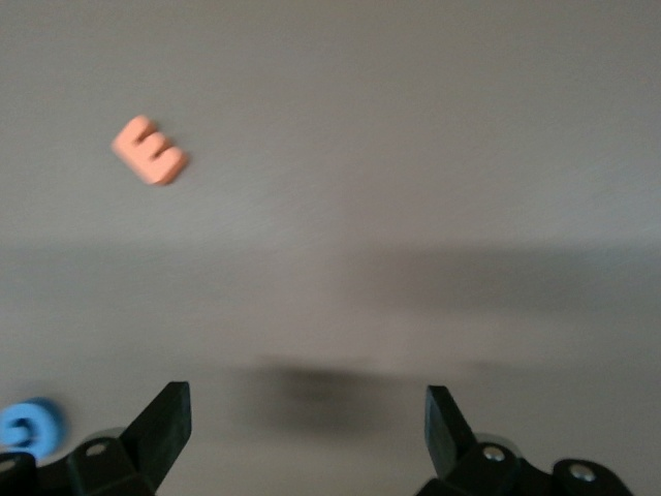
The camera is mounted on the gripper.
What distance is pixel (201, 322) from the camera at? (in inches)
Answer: around 8 inches
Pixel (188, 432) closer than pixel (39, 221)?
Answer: yep
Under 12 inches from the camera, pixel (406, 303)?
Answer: yep
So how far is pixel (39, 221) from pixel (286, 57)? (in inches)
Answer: around 6 inches
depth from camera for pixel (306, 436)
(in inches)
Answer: around 8 inches
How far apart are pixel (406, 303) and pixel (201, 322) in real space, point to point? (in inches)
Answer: around 4 inches
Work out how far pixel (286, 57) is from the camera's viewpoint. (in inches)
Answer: around 8 inches
